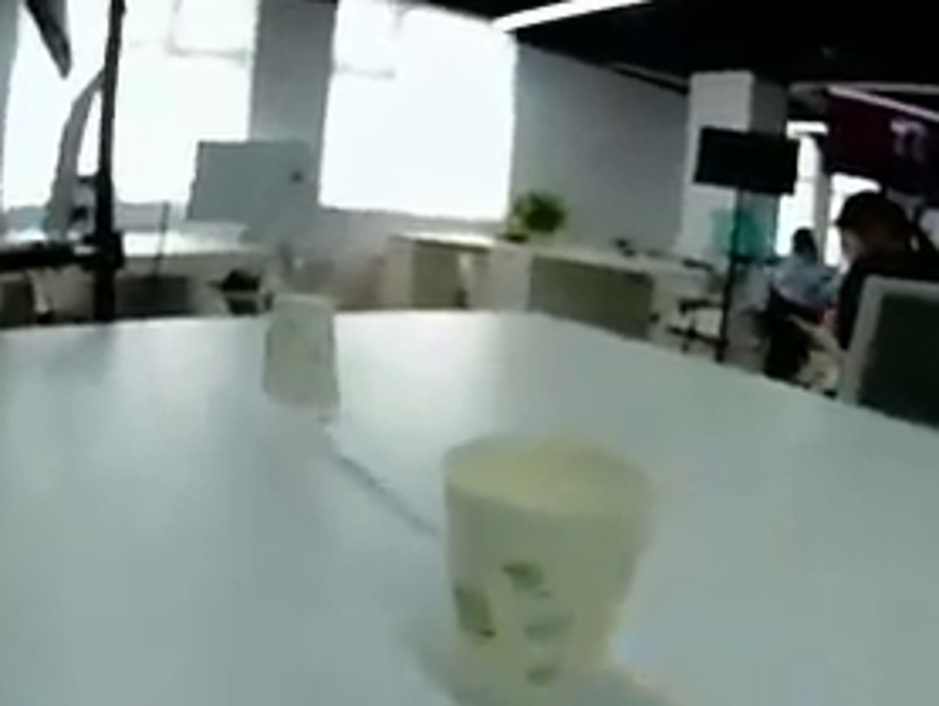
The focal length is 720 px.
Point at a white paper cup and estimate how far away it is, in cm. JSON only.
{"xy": [508, 525], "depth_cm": 20.2}
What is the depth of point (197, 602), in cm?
28.6
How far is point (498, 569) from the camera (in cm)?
20.9
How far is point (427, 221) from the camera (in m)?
5.759
